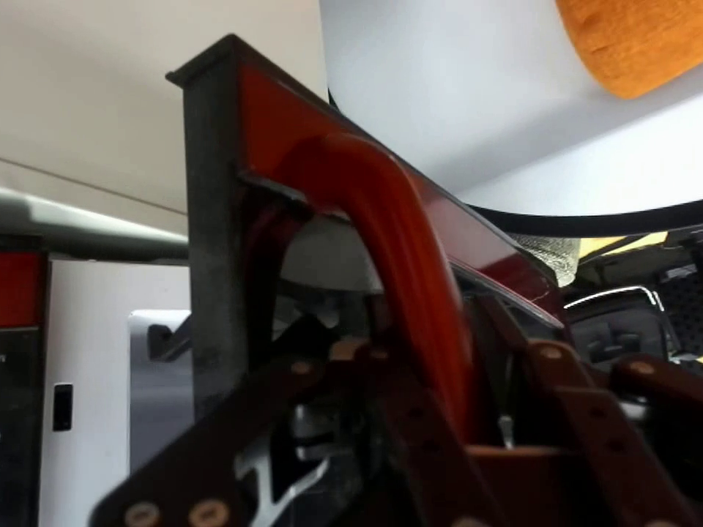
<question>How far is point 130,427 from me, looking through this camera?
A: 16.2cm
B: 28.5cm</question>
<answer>B</answer>
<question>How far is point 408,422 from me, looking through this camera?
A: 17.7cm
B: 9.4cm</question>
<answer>B</answer>
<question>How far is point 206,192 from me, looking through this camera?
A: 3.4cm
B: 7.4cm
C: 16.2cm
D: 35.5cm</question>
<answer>C</answer>
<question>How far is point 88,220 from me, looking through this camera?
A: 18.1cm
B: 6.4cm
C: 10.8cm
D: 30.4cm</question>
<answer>D</answer>
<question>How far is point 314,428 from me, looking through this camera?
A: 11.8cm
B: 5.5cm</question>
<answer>A</answer>
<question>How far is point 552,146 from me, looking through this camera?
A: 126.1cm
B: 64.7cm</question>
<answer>B</answer>
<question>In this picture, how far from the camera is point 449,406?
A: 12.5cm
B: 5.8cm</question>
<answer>A</answer>
